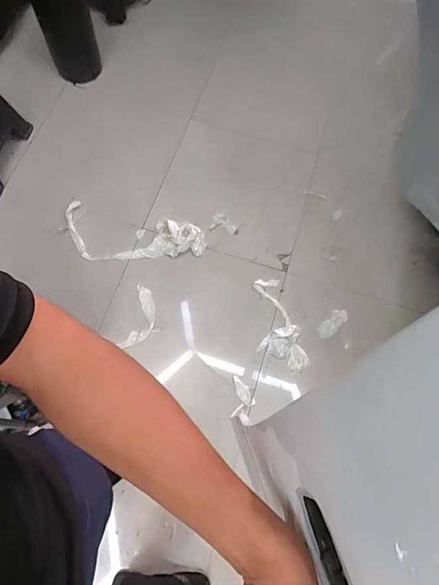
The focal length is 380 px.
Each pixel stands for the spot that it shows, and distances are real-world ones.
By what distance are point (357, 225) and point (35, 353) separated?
57.88 inches

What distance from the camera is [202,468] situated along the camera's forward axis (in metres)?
0.278

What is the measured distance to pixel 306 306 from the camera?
146.1 centimetres

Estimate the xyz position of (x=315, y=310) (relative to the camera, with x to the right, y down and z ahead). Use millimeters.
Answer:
(367, 69, 1458)

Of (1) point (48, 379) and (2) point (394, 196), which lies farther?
(2) point (394, 196)

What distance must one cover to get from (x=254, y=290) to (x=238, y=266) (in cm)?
11.6

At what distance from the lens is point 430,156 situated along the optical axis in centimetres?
115.2

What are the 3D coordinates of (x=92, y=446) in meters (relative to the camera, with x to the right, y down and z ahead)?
(-0.098, 0.119, 0.296)

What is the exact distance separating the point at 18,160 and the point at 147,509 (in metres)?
1.499

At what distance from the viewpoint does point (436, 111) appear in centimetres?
98.1

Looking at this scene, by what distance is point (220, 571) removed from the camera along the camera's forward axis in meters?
1.151

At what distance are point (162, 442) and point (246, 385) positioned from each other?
1.108 metres

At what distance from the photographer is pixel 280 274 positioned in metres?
1.501

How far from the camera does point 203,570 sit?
1.153 meters

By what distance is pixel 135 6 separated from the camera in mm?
2238

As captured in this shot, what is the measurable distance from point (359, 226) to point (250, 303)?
0.546 m

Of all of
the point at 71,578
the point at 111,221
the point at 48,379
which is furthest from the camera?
the point at 111,221

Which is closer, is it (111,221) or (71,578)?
(71,578)

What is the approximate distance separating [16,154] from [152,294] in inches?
35.33

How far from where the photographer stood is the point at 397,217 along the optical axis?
4.746 feet

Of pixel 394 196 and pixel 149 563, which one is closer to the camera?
pixel 149 563

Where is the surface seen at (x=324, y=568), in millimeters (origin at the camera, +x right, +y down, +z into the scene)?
(73, 192, 267)

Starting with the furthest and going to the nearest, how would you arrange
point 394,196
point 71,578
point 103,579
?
point 394,196 > point 103,579 > point 71,578
